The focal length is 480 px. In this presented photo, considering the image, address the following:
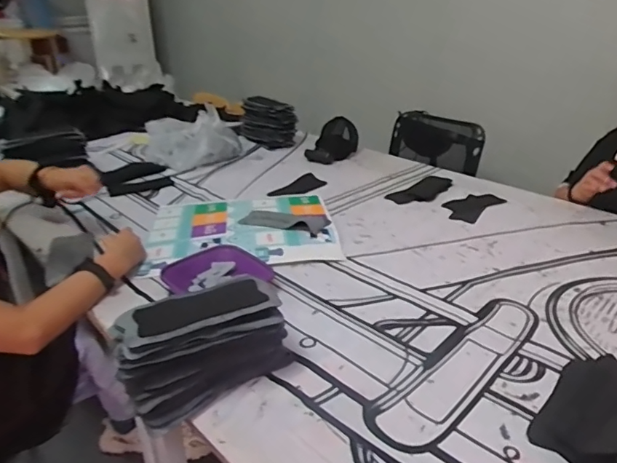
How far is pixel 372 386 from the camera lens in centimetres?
75.5

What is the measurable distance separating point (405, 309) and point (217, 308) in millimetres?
389

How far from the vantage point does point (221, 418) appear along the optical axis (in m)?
0.71

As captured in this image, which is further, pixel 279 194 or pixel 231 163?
pixel 231 163

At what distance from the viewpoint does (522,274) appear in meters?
1.03

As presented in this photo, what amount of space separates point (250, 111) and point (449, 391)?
1.59 m

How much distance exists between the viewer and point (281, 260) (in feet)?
3.66

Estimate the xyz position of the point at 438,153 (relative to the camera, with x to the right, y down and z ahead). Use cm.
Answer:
(65.2, -38.9, 240.9)

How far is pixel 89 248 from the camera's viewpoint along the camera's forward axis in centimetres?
126.5

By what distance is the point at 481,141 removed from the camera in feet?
7.37

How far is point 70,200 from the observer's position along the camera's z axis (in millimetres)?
1471

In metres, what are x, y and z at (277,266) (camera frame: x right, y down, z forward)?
(-0.070, 0.079, 1.094)

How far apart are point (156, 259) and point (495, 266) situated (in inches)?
31.05

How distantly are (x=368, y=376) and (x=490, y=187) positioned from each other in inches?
37.65

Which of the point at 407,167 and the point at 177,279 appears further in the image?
the point at 407,167

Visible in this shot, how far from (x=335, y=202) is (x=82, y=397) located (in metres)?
0.92

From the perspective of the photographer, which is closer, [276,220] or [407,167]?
[276,220]

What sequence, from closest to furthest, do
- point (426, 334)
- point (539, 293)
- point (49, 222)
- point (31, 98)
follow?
point (426, 334), point (539, 293), point (49, 222), point (31, 98)

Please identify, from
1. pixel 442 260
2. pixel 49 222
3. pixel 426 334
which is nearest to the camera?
pixel 426 334

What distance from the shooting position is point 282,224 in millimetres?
1252

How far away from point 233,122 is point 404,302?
5.430 feet

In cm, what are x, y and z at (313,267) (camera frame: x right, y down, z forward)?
(1.1, 8.2, 109.9)

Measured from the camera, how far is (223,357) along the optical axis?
0.71 metres
